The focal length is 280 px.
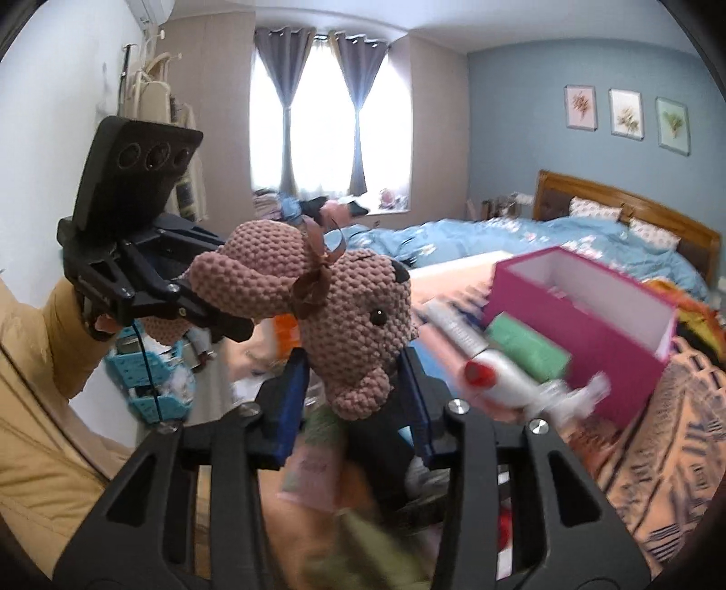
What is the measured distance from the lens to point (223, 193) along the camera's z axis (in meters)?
1.909

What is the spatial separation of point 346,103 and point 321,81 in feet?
1.079

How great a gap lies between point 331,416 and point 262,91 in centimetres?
264.0

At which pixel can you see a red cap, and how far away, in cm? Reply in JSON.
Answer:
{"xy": [478, 373], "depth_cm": 19.2}

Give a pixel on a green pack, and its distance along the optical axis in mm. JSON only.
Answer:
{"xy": [527, 350], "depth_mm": 241}

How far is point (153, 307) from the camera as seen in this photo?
10.7cm

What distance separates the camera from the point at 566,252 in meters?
0.435

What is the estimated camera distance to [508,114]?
2.065 meters

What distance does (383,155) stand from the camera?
257.0 cm

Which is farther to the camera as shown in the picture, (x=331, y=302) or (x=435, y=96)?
(x=435, y=96)

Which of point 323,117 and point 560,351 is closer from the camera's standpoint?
point 560,351

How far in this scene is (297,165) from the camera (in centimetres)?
235.6

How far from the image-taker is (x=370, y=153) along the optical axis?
8.324ft

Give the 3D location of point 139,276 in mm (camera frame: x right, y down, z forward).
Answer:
(-110, -4, 115)

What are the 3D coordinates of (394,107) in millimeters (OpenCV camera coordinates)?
(427, -1788, 2394)

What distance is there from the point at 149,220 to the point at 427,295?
17.45 inches

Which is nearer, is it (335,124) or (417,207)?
(335,124)

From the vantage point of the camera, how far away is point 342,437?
0.214 metres

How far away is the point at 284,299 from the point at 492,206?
279.7 centimetres
